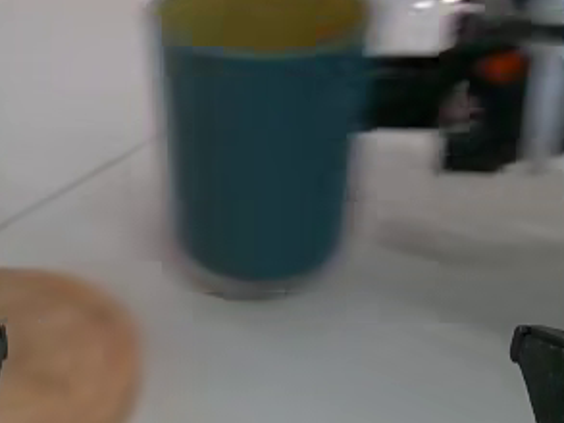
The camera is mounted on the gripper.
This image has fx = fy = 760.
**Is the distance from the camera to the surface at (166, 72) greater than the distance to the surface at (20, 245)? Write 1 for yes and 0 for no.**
0

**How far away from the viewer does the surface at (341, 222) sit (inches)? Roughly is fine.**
13

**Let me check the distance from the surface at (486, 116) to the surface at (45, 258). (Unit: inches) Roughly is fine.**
8

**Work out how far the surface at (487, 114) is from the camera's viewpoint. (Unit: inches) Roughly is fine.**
12

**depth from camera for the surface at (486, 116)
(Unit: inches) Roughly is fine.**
12

